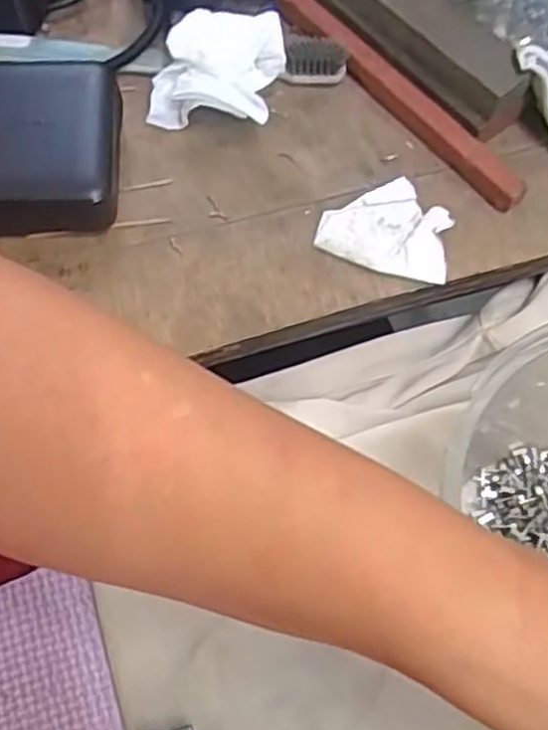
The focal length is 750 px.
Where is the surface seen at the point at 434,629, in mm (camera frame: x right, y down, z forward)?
(31, 51, 144)

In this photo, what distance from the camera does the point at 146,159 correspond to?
330mm

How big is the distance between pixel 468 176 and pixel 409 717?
216mm

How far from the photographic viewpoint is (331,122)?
0.340 m

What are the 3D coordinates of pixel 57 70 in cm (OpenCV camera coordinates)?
(-9.1, -12.4, 31.5)

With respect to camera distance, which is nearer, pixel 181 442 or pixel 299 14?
pixel 181 442

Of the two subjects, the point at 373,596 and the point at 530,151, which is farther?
the point at 530,151

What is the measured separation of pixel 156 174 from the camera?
0.326 meters

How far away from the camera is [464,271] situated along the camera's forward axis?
1.025 ft

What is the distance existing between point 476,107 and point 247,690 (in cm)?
24.8

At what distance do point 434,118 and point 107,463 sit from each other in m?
0.236

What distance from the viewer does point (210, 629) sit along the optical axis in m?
0.271

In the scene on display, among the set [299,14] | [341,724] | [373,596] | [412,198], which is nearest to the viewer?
[373,596]

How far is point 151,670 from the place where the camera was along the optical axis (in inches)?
10.49

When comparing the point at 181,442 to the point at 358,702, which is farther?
the point at 358,702

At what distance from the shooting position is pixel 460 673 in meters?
0.144

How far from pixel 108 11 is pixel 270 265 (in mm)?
161

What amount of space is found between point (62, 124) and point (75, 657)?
0.207 meters

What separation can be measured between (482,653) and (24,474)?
102 millimetres

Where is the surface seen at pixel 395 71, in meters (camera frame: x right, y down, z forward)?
(0.053, -0.129, 0.337)

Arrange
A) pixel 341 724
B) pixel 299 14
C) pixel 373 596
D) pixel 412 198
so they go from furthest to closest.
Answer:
pixel 299 14
pixel 412 198
pixel 341 724
pixel 373 596

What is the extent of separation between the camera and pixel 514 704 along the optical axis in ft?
0.469

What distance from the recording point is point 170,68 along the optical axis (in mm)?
327
